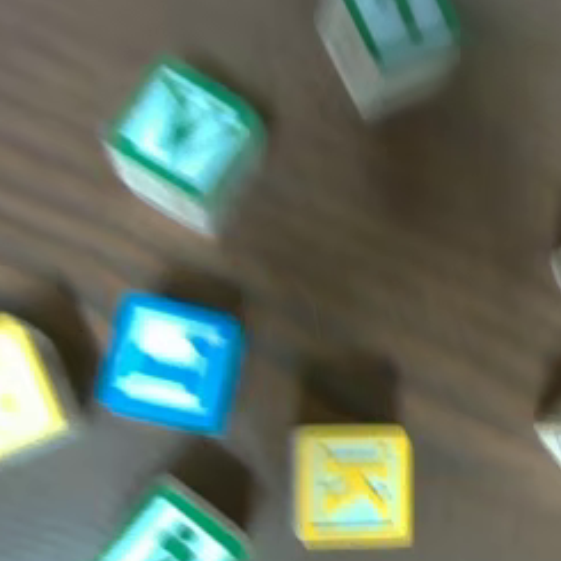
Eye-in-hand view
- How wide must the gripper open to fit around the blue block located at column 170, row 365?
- 3.3 centimeters
